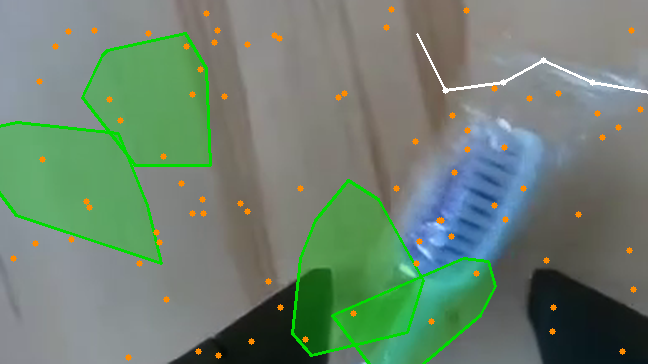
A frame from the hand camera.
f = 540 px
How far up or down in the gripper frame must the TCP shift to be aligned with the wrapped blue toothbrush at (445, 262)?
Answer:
Roughly 19 mm up.
